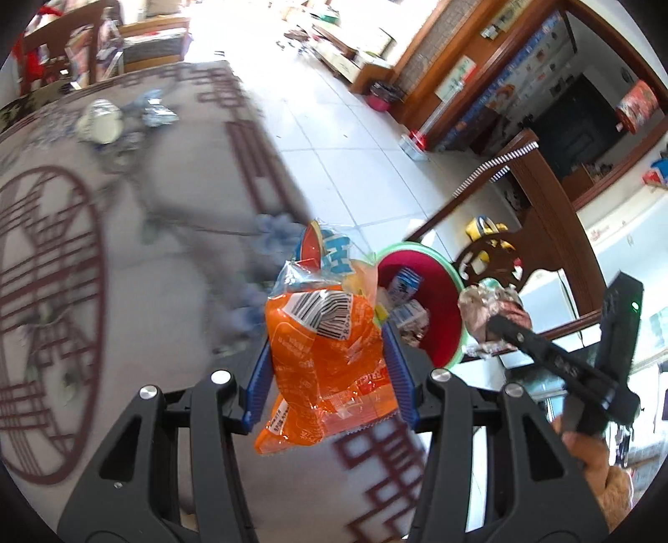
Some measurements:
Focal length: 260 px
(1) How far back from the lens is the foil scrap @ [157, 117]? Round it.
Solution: 26 cm
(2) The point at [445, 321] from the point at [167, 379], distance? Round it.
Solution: 50 cm
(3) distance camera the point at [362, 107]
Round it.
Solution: 204 cm
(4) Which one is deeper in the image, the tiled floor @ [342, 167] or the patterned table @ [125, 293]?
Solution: the tiled floor
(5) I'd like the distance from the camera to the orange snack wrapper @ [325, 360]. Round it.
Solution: 10 cm
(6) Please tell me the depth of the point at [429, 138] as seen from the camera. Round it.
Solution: 190 cm
